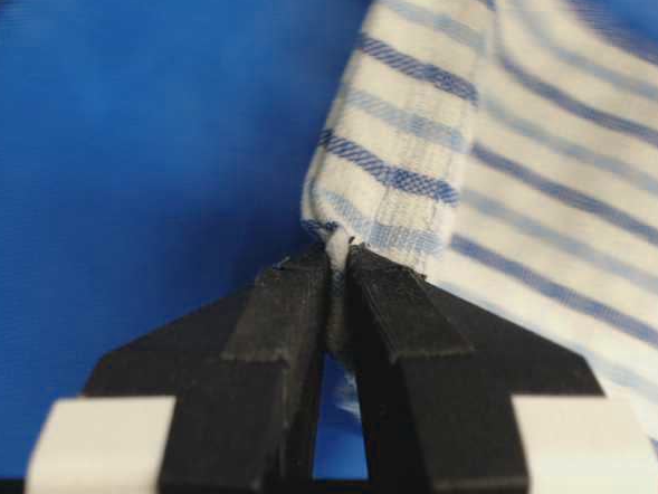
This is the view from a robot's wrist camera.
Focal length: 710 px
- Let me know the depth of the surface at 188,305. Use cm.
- 18.9cm
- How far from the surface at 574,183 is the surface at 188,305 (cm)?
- 10.7cm
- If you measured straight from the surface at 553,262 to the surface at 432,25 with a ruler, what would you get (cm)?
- 6.9cm
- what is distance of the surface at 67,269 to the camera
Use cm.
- 19.2cm
